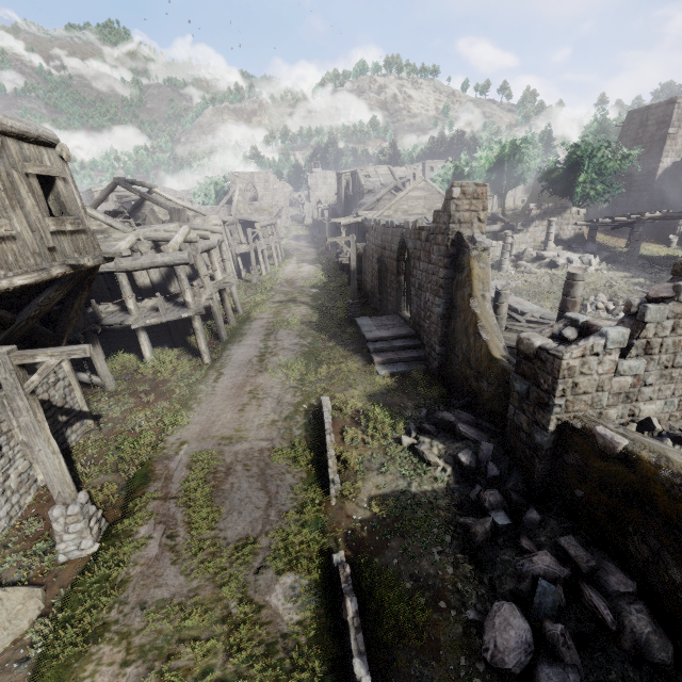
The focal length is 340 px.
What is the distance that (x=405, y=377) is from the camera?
1363cm

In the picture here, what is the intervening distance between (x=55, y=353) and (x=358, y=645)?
714cm

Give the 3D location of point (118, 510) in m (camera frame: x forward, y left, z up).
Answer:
(8.42, 5.49, -4.20)

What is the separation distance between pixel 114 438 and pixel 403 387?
32.4 ft

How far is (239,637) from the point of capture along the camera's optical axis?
5.93 meters

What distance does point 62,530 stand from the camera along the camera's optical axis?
24.0ft

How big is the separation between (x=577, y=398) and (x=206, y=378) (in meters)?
12.4

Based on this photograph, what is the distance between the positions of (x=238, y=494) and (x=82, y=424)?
664cm

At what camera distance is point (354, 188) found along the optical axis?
51.0 meters

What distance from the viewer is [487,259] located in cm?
1054

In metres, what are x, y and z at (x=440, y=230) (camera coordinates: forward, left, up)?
(11.66, -3.41, 3.77)

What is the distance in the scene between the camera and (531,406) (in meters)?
7.82

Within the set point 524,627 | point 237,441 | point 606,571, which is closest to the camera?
point 524,627

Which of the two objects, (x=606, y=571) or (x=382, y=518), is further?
(x=382, y=518)

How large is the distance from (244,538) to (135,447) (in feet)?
17.5

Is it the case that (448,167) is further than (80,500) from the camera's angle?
Yes

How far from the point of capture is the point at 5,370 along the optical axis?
20.2 feet

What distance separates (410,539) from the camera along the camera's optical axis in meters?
7.60

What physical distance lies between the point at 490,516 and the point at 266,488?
532cm

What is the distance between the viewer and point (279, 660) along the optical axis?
5.65 metres

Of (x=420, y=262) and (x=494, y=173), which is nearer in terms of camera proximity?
(x=420, y=262)

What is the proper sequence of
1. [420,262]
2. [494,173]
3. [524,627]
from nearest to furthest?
[524,627] < [420,262] < [494,173]

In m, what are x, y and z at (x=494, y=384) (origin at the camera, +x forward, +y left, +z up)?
(9.70, -4.38, -1.23)
